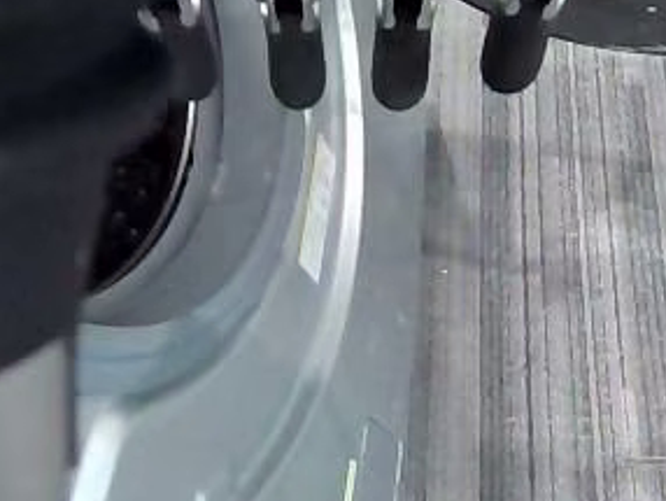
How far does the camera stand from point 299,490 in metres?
0.314

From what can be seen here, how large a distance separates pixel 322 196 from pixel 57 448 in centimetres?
26.5

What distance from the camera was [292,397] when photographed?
0.310 metres

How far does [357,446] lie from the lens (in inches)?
14.99

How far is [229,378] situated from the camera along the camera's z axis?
269 mm

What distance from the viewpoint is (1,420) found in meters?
0.074

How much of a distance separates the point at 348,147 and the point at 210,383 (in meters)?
0.159

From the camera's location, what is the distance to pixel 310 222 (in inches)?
13.12

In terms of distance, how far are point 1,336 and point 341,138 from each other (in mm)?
309

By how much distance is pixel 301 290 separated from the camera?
321 millimetres

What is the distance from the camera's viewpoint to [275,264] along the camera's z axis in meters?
0.304

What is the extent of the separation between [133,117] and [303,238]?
0.268 meters

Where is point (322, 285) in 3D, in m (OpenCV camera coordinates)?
(-0.004, 0.016, 0.341)

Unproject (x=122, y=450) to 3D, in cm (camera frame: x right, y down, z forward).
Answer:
(-6.0, 5.8, 21.6)

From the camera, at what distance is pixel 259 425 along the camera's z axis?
11.24 inches

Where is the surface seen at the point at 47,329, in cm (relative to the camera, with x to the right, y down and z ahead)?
(-2.6, 0.7, 6.9)
